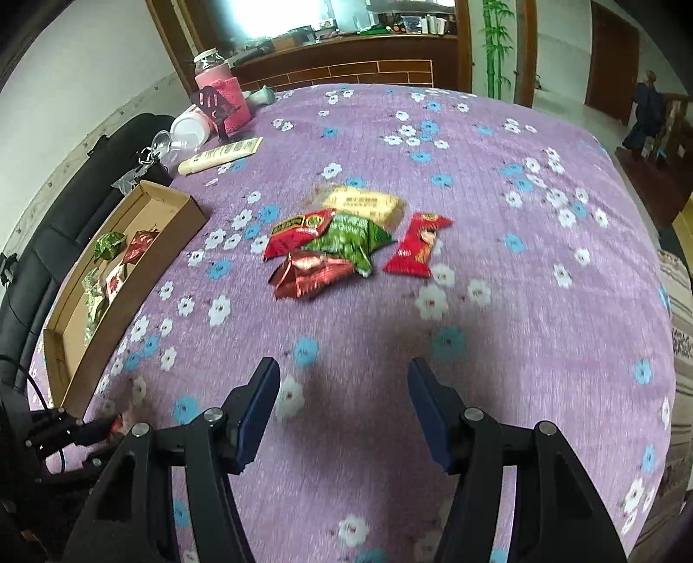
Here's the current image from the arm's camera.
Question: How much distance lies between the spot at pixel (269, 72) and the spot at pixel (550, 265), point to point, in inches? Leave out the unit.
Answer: 50.0

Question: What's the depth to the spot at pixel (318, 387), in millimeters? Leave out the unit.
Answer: 154

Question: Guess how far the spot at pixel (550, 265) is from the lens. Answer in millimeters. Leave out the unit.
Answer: 161

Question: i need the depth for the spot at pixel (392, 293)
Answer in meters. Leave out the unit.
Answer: 0.179

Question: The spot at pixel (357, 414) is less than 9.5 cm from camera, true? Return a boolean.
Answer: false

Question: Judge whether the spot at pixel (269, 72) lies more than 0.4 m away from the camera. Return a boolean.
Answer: true

